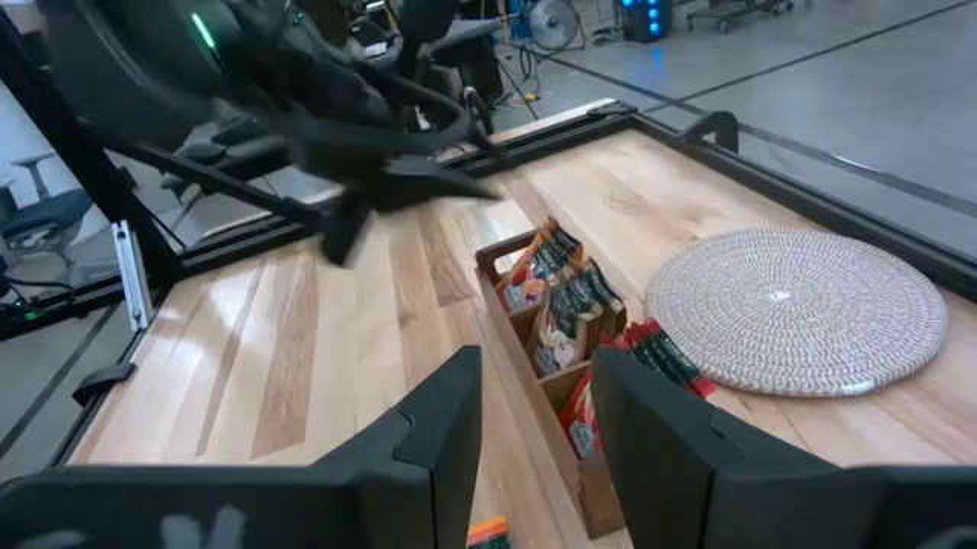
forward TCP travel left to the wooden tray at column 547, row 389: 175 mm
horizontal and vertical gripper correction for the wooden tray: Right by 26 mm, then down by 122 mm
